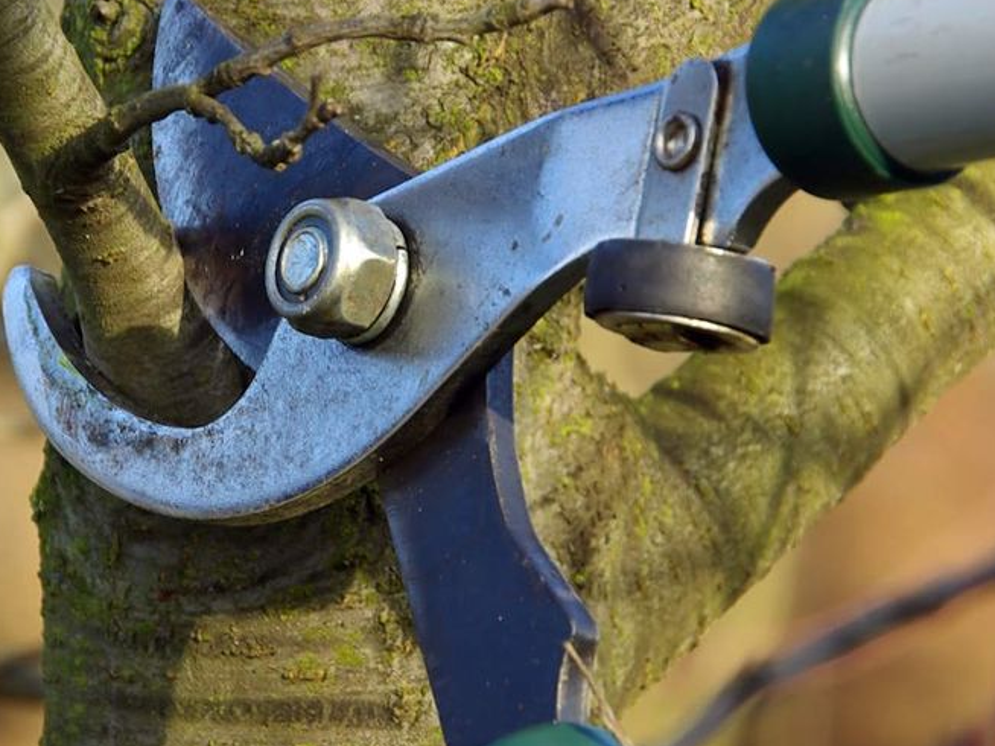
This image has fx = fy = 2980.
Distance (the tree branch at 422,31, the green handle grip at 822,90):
8.4cm.
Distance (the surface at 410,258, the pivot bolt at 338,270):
1.8cm.
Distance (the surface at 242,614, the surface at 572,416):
8.2cm.
